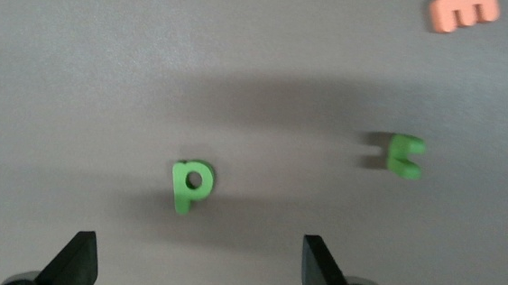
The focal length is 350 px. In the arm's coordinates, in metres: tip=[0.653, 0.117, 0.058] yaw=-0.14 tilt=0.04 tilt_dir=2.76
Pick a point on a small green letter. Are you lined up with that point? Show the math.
Small green letter: pixel (186, 192)
Where the gripper would land: (210, 207)
Error right in the picture: about -0.014 m
Error up in the picture: about 0.012 m
Picture right, in the arm's axes = (cos(yaw), sin(yaw)) = (cos(-0.14), sin(-0.14)) = (0.990, -0.140)
Picture up, in the arm's axes = (-sin(yaw), cos(yaw)) = (0.140, 0.990)
Move = error right * picture right + error up * picture up = -0.014 * (0.990, -0.140) + 0.012 * (0.140, 0.990) = (-0.012, 0.014) m
Goal = tip + move = (0.653, 0.117) + (-0.012, 0.014) = (0.641, 0.131) m
Length of the move = sqrt((-0.012)^2 + 0.014^2) = 0.018 m
Lined up (within 0.02 m)? 0.018 < 0.02, so yes
